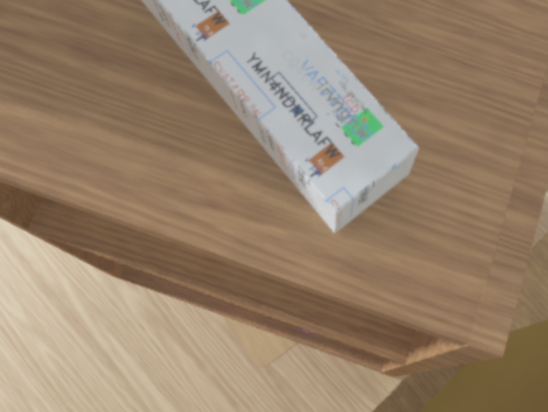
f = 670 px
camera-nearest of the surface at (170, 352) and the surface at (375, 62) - the surface at (375, 62)
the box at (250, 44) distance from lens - 29.2 cm
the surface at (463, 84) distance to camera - 32.0 cm
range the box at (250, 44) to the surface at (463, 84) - 10.8 cm
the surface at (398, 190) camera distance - 30.9 cm
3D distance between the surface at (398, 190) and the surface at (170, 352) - 57.1 cm
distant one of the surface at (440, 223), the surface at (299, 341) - the surface at (299, 341)
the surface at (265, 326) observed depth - 80.4 cm
